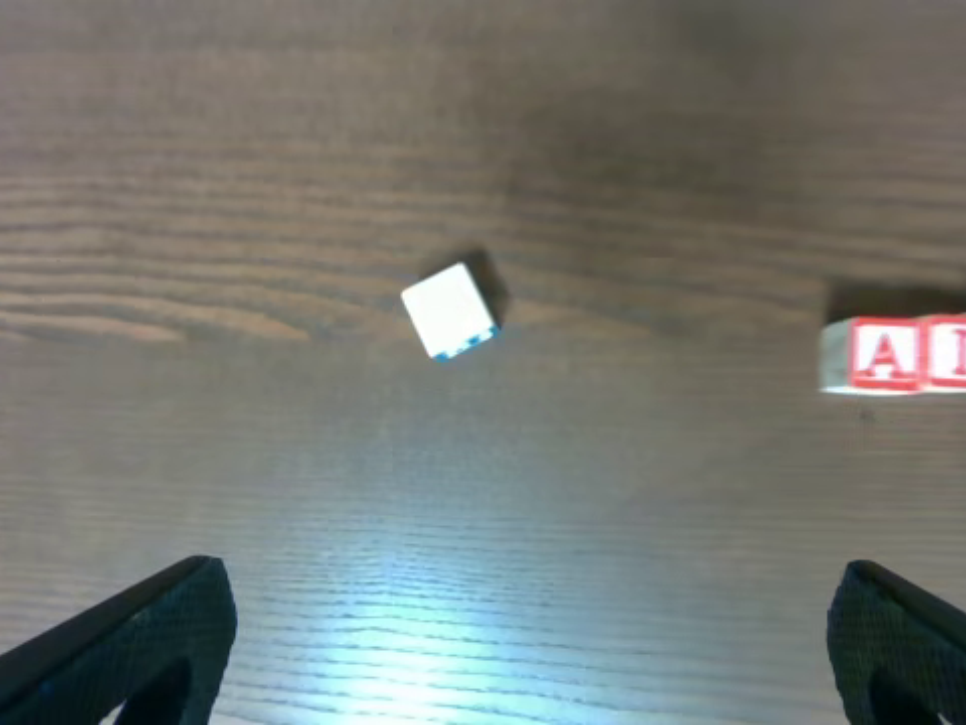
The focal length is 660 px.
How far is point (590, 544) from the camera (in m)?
0.295
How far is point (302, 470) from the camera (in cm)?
30.1
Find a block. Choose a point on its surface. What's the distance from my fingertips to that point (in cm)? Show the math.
Where the fingertips would meet: pixel (519, 594), depth ≈ 9.5 cm
Block: pixel (443, 301), depth ≈ 27.4 cm
Ahead = object depth - fingertip depth = 27.4 - 9.5 = 17.9 cm
Right of the fingertips ≈ -3.4 cm
Down from the fingertips ≈ -6.0 cm
Straight-line distance = √(ahead² + right² + down²) = √(17.9² + (-3.4)² + (-6.0)²) = 19.2 cm
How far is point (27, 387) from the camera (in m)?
0.309
